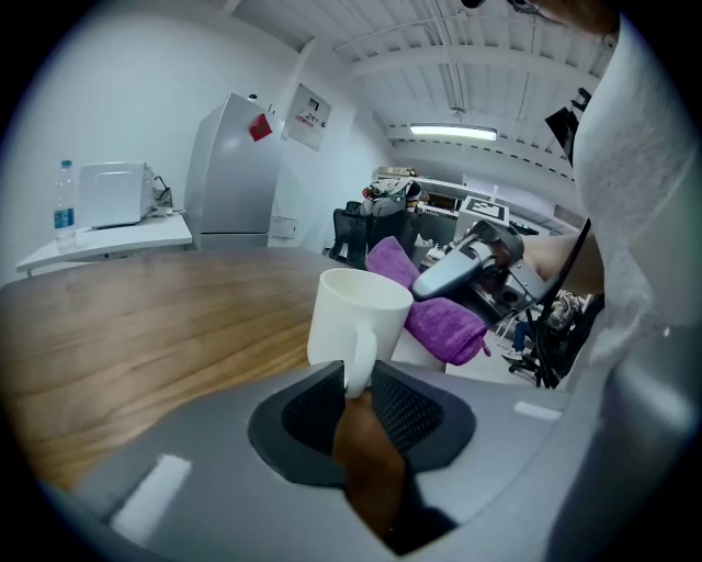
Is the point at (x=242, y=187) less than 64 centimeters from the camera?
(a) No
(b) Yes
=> (a)
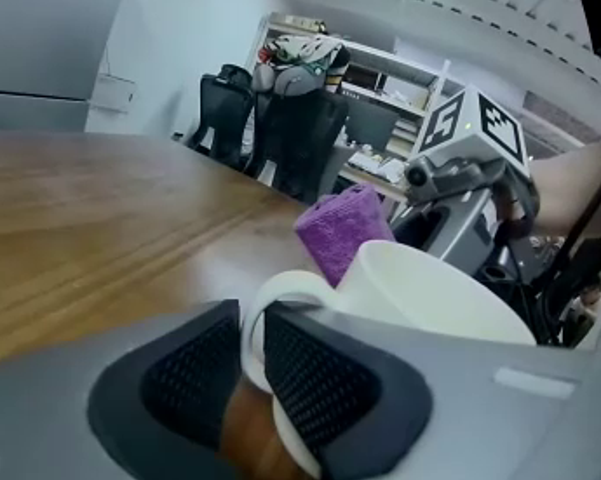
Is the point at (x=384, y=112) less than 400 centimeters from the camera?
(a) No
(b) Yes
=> (b)
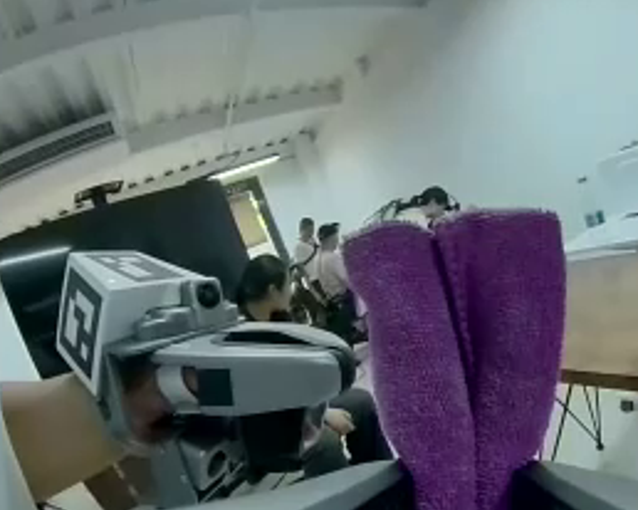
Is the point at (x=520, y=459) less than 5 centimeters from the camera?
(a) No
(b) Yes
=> (a)
